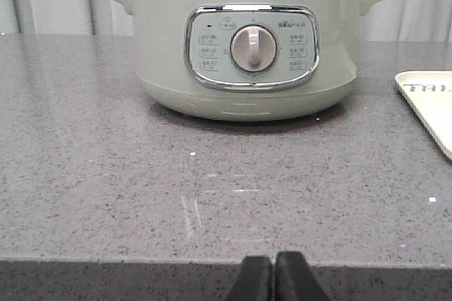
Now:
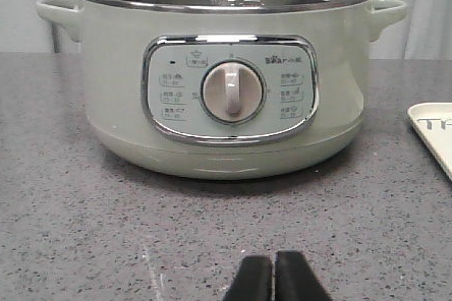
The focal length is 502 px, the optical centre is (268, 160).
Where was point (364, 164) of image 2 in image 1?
[356, 114]
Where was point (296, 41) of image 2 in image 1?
[302, 10]
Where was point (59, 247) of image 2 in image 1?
[126, 162]
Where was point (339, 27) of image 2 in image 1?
[335, 1]
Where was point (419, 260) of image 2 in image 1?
[392, 171]
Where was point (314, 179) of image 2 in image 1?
[315, 124]
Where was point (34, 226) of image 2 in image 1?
[105, 149]
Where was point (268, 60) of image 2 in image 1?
[280, 24]
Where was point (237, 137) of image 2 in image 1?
[256, 84]
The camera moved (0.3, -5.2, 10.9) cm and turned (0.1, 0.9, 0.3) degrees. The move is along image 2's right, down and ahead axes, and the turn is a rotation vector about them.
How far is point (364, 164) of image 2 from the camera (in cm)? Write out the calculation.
Same point in image 1: (356, 114)
Lens distortion: small
Without the rotation = (356, 114) rotated by (-0.1, -0.9, -0.3) degrees = (348, 115)
Parallax in y = 115 - 164 = -49 px
Pixels from centre = 115 - 160 = -45 px
Depth = (focal length * move down - pixels from centre * move ahead) / parallax = (502 * (-5.2) - (-45) * 10.9) / (-49) = (-2610.4 - (-490.5)) / (-49) = -2119.9 / (-49) = 43.3 cm
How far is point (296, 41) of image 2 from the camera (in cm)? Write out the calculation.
Same point in image 1: (302, 10)
Lens distortion: small
Without the rotation = (302, 10) rotated by (-0.1, -0.9, -0.3) degrees = (293, 11)
Parallax in y = 11 - 41 = -30 px
Pixels from centre = 11 - 160 = -149 px
Depth = (focal length * move down - pixels from centre * move ahead) / parallax = (502 * (-5.2) - (-149) * 10.9) / (-30) = (-2610.4 - (-1624.1)) / (-30) = -986.3 / (-30) = 32.9 cm
